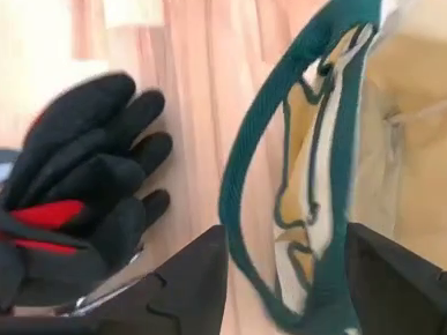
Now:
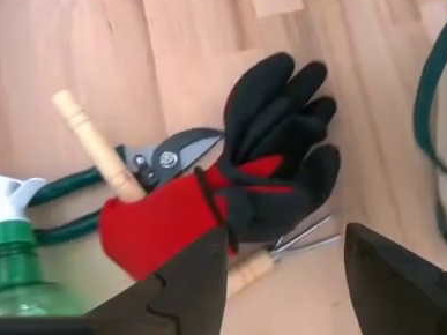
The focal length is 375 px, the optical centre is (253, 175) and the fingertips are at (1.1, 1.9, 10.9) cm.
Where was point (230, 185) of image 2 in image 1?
out of view
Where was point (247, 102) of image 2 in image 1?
[60, 126]
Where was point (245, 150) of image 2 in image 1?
[35, 190]
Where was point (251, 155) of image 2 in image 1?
[44, 197]
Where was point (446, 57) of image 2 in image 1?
[270, 111]
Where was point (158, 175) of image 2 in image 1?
out of view
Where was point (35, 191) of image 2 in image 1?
out of view
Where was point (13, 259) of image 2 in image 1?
out of view
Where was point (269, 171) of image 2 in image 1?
[57, 222]
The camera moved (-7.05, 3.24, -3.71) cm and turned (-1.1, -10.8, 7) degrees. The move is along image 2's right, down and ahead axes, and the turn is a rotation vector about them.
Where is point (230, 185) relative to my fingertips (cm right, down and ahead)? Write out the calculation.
Same point in image 1: out of view, so can't triangulate
Estimated depth ≈ 23.7 cm
Right of the camera = (x − centre x) × depth / focal length = (230 − 253) × 23.7 / 375 = -1.5 cm
Down from the camera = (y − centre y) × depth / focal length = (185 − 175) × 23.7 / 375 = 0.6 cm
From the fingertips = (right, down, depth) − fingertips = (-1.5, 0.6, 23.7) − (1.1, 1.9, 10.9) = (-2.6, -1.3, 12.8) cm
Between the fingers? no
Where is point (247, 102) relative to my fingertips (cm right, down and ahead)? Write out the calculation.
Same point in image 1: (60, 126)
Lens distortion: small
With the camera's turn undone = (60, 126) rotated by (1.1, 10.8, -7) degrees = (137, 141)
Parallax in x = 137 − 247 = -110 px
Pixels from centre = 137 − 253 = -116 px
Depth = (focal length × move right − pixels from centre × move ahead) / parallax = (375 × (-7.05) − (-116) × (-3.71)) / (-110) = (-2643.75 − 430.36) / (-110) = -3074.11 / (-110) = 27.9 cm
Right of the camera = (x − centre x) × depth / focal length = (247 − 253) × 27.9 / 375 = -0.4 cm
Down from the camera = (y − centre y) × depth / focal length = (102 − 175) × 27.9 / 375 = -5.4 cm
From the fingertips = (right, down, depth) − fingertips = (-0.4, -5.4, 27.9) − (1.1, 1.9, 10.9) = (-1.5, -7.3, 17.0) cm
Between the fingers? no
